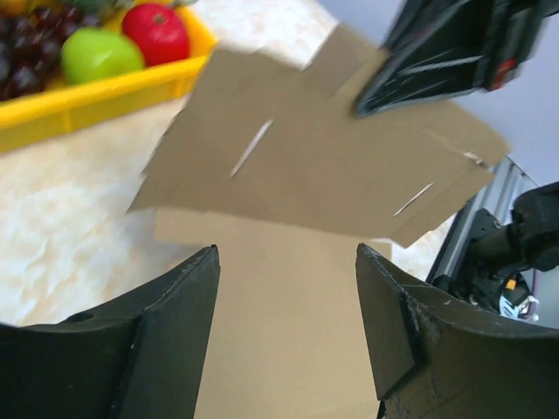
**Question:** To bring the green apple within the gripper's grasp, should the gripper travel toward the camera image's right side?
**Answer:** No.

**Question:** If the image were rotated by two quarter turns, would the green apple sit on the right or left?
**Answer:** Right.

